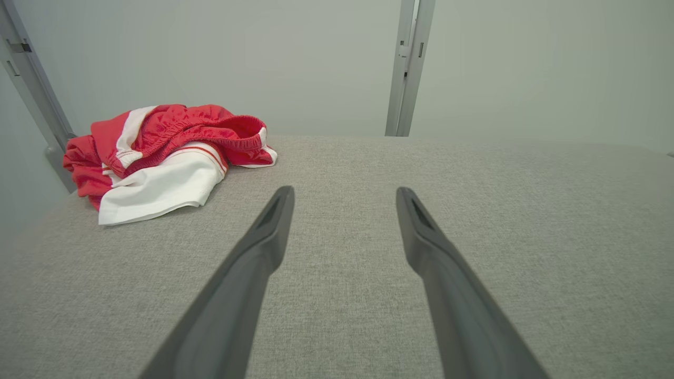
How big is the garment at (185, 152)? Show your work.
Physical span: about 22.4 cm
Edges: (74, 181), (266, 132)
Apparent span = sqrt((266 - 74)^2 + (181 - 132)^2) = 198 px
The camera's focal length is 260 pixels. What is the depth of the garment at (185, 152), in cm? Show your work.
Depth = focal length * physical span / apparent span = 260 * 22.4 / 198 = 29.4 cm
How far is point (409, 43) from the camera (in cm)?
65.0
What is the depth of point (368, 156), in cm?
38.9
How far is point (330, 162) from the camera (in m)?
0.37
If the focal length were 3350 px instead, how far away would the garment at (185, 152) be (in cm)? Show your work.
Depth = focal length * physical span / apparent span = 3350 * 22.4 / 198 = 379.0 cm
